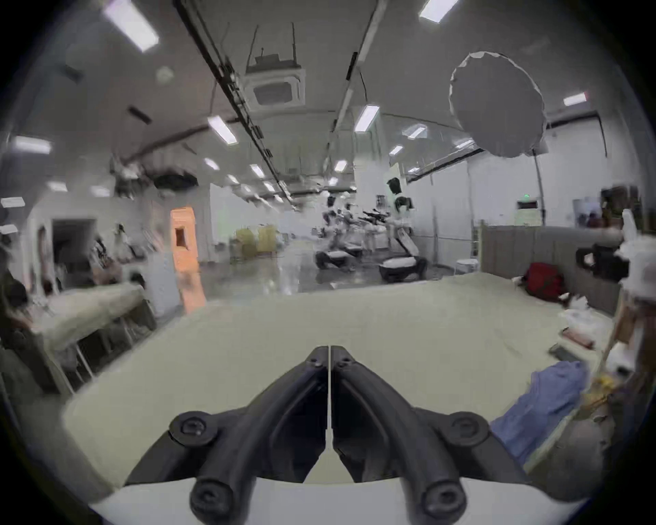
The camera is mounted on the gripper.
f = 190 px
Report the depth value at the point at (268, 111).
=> 474.6 centimetres.
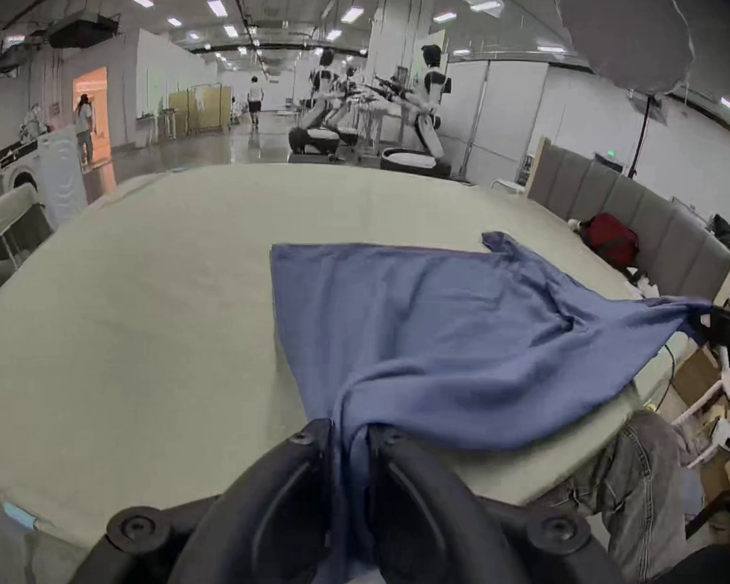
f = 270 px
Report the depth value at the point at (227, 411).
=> 21.0 centimetres.
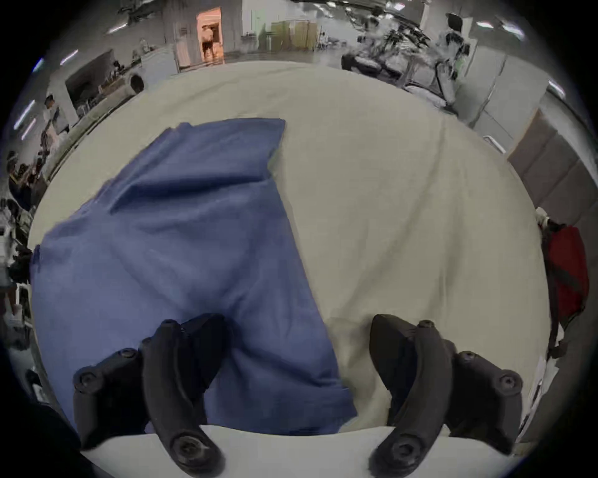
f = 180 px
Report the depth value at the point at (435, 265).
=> 11.0 centimetres.
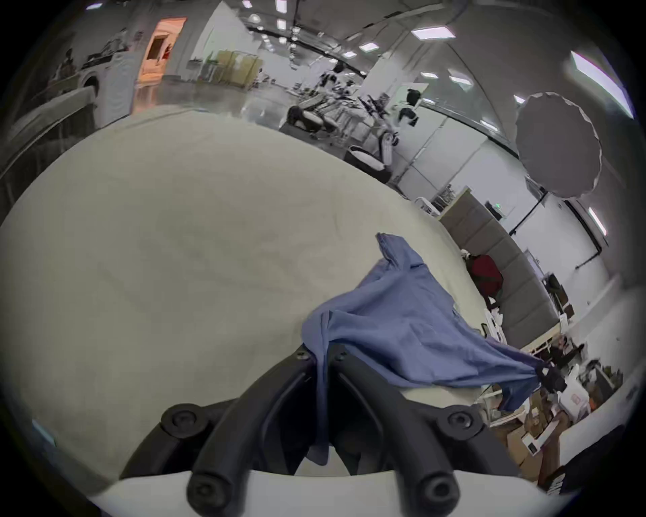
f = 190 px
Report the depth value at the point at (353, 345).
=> 23.3 centimetres.
